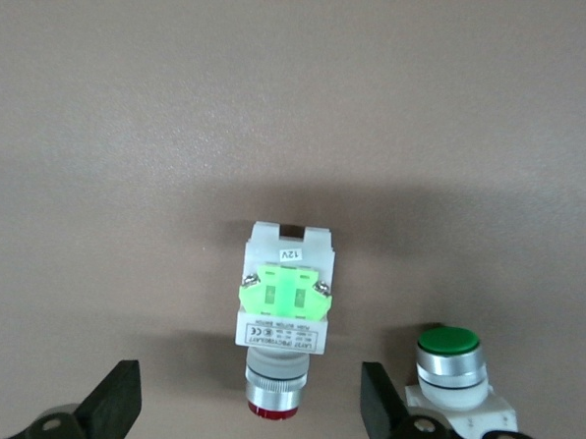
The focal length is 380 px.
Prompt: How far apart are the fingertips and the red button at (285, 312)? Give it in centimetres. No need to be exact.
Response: ~4 cm

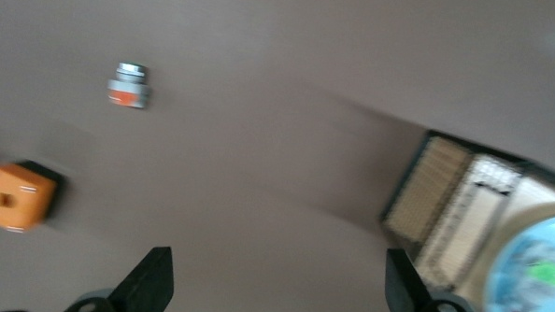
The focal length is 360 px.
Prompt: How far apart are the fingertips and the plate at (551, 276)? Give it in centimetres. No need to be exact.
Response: ~36 cm

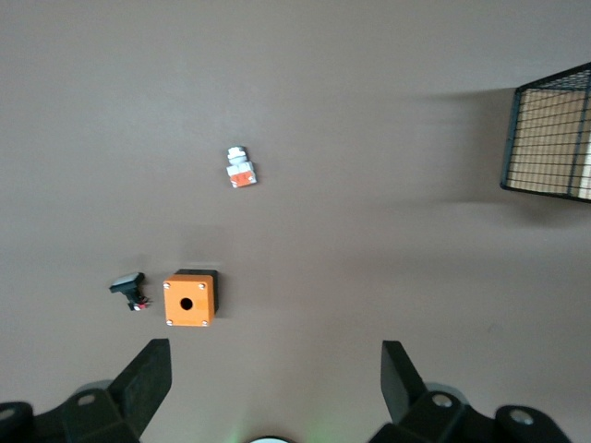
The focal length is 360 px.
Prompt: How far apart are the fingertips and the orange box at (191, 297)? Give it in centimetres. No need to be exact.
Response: ~45 cm

